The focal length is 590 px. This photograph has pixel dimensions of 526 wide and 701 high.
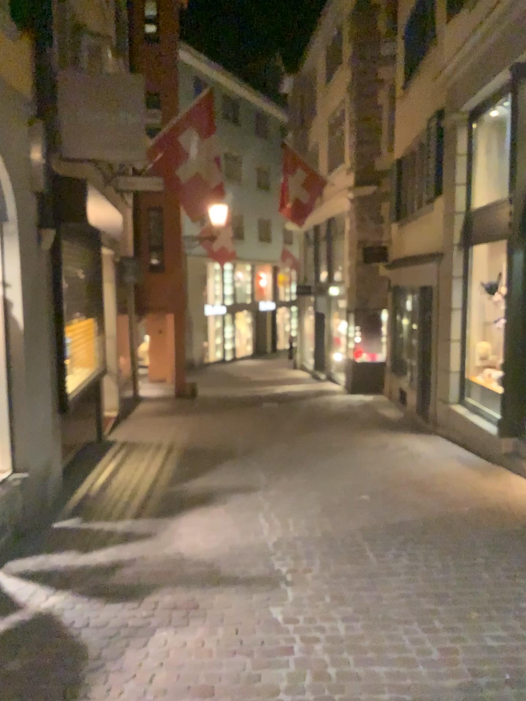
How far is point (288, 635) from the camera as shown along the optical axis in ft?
10.1

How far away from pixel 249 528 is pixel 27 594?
1.75 meters

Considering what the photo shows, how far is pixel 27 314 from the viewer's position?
4.82 metres

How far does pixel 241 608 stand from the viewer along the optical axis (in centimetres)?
337

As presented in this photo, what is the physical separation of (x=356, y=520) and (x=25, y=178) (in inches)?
154

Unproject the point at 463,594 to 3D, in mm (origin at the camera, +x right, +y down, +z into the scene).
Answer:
(1203, 1505, 3541)

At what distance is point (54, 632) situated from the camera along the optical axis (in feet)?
10.1

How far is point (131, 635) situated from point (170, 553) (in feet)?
3.63

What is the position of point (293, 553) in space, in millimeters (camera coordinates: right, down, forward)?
(222, 1493, 4199)

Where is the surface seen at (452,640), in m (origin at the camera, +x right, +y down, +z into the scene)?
(0.97, 1.53, 3.03)

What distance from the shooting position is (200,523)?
480 cm

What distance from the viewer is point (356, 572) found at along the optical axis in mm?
3869

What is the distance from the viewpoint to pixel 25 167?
4.85 m

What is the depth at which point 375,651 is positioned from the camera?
9.59ft

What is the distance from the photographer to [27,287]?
4.81 metres
